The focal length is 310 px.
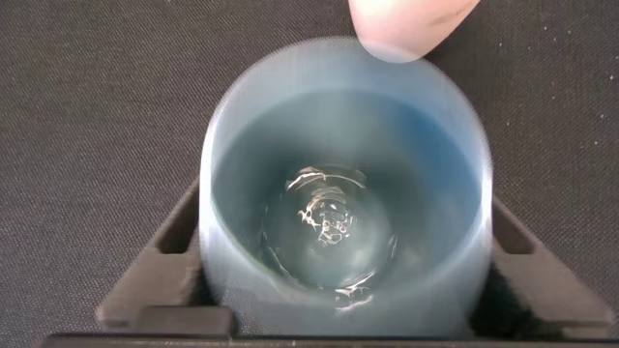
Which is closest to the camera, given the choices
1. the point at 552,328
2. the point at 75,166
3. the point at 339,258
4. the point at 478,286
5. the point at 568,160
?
the point at 552,328

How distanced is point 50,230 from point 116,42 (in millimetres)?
130

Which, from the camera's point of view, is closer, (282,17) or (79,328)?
(79,328)

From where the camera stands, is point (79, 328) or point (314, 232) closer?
point (314, 232)

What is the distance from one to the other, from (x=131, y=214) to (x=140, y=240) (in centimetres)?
1.7

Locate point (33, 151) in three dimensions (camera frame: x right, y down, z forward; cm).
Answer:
(-17.3, -1.4, 19.8)

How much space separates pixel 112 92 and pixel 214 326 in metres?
0.20

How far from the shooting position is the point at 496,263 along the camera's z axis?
80 mm

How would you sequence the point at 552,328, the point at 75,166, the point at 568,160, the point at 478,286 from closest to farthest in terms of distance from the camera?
the point at 552,328 → the point at 478,286 → the point at 568,160 → the point at 75,166

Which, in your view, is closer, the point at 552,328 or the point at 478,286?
the point at 552,328

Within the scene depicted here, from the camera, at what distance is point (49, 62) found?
8.42 inches

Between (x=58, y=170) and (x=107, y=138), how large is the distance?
3.6cm

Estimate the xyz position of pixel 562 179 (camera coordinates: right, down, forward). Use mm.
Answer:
(140, 4, 168)

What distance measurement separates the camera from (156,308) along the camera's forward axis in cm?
6.9

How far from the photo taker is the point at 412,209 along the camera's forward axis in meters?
0.13

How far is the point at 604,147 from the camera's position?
169 mm

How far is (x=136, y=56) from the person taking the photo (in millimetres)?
210

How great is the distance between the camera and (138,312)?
2.69 inches

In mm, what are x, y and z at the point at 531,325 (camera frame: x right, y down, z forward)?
(50, 33, 68)

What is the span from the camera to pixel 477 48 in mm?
190

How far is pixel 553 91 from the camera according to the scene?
0.18 m

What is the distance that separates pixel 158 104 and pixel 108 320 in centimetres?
16.1

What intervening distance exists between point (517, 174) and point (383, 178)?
8.8cm
